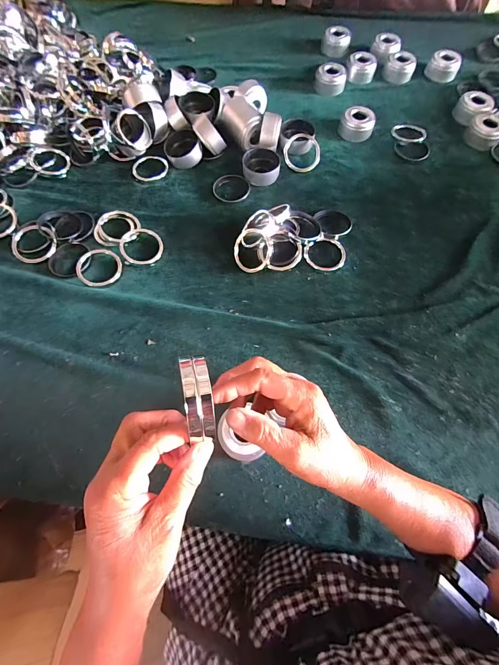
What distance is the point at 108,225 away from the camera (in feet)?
1.72

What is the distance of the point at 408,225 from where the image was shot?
0.54 m

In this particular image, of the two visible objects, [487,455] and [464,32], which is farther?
[464,32]

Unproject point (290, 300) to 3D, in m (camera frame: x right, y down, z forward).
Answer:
(0.064, -0.051, 0.480)

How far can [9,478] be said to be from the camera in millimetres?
380

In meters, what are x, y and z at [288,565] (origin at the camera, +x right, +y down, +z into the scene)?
(0.048, 0.290, 0.382)

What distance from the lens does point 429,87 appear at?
681 mm

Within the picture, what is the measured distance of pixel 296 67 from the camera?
2.335 ft

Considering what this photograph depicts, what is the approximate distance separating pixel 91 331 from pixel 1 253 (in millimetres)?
234

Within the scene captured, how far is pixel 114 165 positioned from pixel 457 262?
644 millimetres

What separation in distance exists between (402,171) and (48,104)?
0.68 metres

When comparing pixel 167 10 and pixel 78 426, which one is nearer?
pixel 78 426

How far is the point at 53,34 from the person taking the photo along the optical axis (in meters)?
0.67

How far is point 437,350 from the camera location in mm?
447

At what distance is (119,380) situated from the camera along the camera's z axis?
1.399ft

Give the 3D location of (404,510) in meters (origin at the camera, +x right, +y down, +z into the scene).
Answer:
(0.121, 0.139, 0.241)

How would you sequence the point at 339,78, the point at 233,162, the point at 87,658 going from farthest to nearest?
the point at 339,78
the point at 233,162
the point at 87,658

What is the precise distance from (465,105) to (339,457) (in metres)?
0.77

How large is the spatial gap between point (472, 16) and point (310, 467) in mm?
1181

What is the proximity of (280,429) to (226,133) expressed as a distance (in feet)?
1.97

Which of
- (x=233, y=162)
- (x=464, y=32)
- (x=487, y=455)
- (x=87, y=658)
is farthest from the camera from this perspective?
(x=464, y=32)

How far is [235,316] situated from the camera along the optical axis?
457mm
